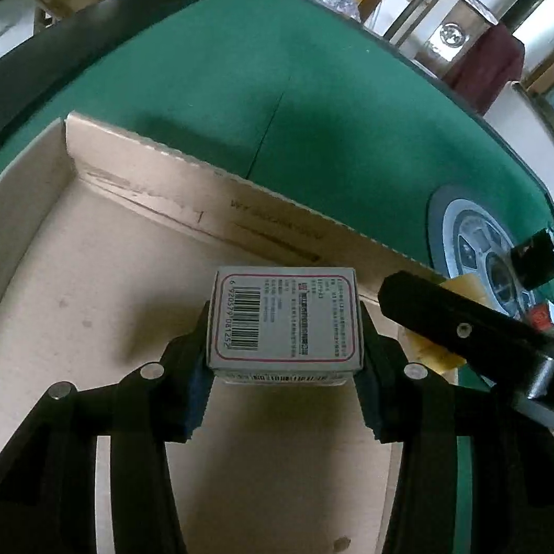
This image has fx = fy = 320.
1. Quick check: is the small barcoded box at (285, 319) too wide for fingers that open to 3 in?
No
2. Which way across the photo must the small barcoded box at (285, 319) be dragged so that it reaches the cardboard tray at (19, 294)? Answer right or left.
Left
